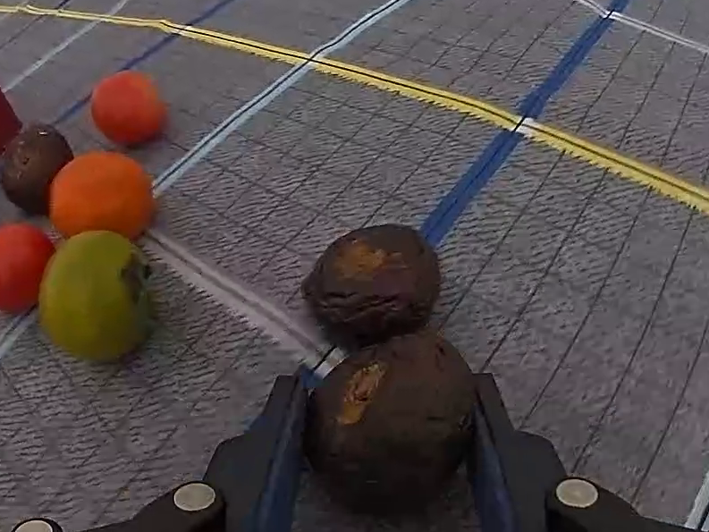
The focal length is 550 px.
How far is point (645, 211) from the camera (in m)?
0.160
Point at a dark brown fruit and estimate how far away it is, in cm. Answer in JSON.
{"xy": [389, 419], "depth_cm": 10.0}
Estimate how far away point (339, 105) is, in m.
0.214
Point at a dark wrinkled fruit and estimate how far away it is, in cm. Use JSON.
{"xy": [37, 154], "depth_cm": 19.1}
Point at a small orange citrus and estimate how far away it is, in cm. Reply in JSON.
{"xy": [101, 190], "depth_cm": 16.2}
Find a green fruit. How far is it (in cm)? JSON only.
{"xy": [97, 307], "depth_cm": 13.1}
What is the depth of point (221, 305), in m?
0.157
